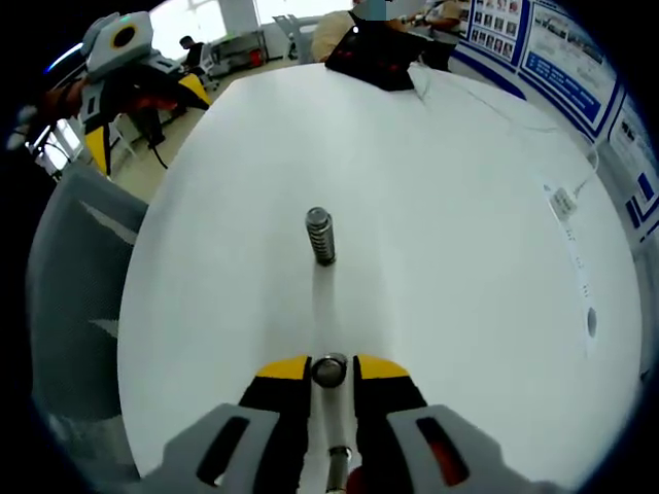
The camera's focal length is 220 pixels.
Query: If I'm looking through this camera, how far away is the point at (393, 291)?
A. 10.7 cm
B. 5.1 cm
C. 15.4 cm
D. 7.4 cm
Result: C. 15.4 cm
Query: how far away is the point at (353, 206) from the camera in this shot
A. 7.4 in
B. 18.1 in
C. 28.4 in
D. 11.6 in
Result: A. 7.4 in
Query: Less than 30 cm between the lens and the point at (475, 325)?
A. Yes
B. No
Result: A. Yes
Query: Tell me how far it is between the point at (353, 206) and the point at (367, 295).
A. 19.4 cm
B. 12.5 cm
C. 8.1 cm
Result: C. 8.1 cm
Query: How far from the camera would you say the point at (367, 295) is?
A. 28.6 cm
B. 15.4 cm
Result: B. 15.4 cm
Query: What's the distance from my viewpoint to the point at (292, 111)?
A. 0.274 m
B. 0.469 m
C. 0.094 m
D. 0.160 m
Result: A. 0.274 m
